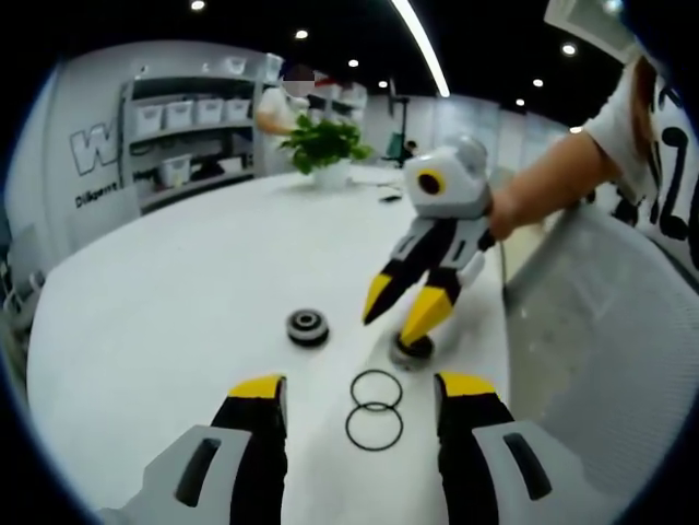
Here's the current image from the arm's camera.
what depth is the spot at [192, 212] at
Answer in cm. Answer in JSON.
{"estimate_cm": 62.1}
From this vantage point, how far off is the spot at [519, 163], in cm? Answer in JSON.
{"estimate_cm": 373.1}
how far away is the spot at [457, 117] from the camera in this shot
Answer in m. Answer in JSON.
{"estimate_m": 4.048}
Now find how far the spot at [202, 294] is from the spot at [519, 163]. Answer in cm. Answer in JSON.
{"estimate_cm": 557.5}
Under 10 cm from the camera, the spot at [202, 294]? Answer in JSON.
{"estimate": false}
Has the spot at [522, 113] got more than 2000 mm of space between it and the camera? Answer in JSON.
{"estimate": true}
